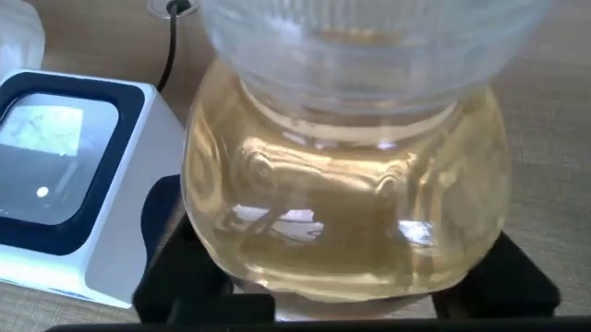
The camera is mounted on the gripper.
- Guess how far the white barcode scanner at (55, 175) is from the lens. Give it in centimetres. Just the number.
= 13.3
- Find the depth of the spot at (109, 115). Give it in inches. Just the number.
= 5.6
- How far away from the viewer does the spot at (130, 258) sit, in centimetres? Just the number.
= 14.4
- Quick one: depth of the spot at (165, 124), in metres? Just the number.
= 0.154
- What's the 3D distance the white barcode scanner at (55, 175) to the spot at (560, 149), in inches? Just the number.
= 11.5
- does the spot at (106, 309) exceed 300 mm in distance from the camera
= No.
